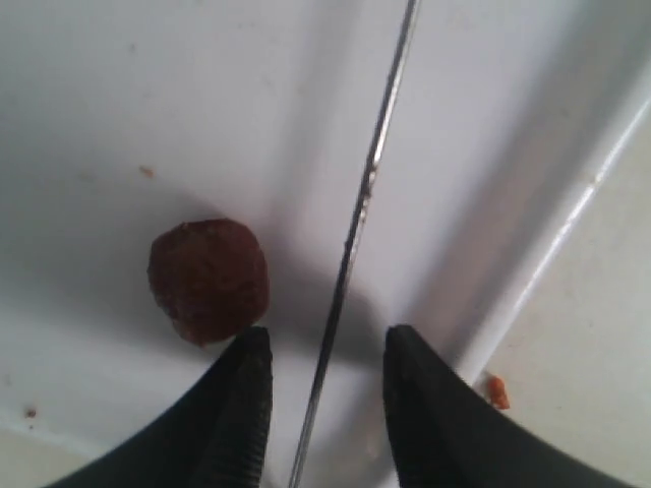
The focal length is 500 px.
### What's the horizontal offset of the thin metal skewer @ [408, 25] from the tool tip in this view?
My estimate is 0.016m right.

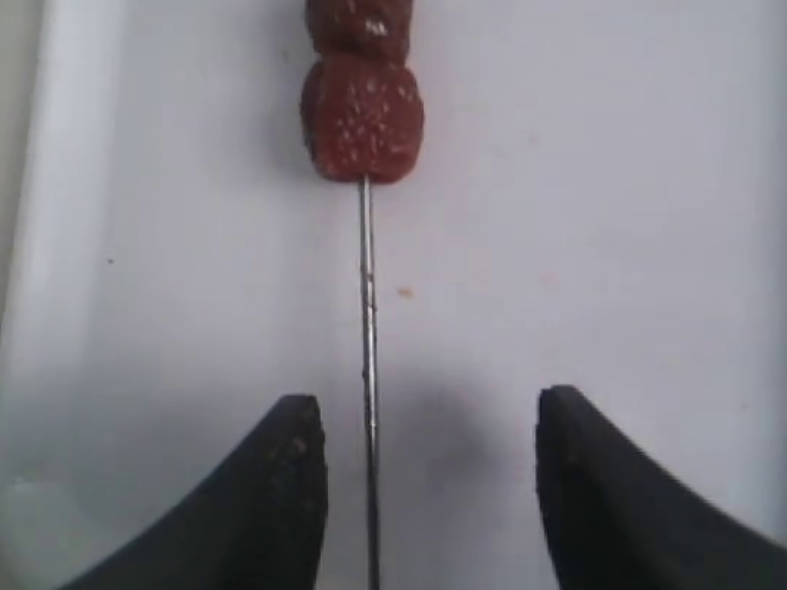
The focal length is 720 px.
### What's the horizontal offset of the tray @ [634, 218] from the tool tip in this view?
My estimate is 0.039m right.

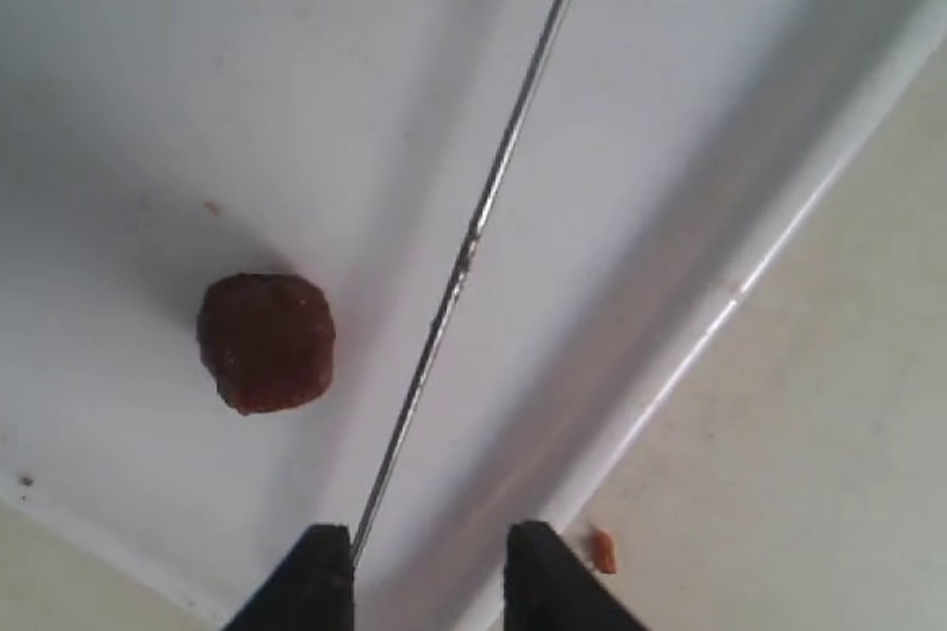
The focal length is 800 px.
### What's the horizontal offset of the thin metal skewer @ [543, 49] from the tool tip in this view?
My estimate is 0.020m right.

